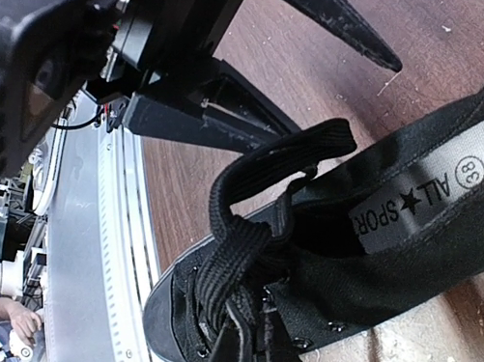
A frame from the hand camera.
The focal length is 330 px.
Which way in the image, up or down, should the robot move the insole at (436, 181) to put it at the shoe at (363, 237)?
down
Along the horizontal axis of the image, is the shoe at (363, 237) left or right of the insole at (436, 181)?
left
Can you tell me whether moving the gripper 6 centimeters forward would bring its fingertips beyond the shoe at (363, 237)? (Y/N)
Y
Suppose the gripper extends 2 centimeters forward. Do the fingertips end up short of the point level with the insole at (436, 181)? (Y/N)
Y
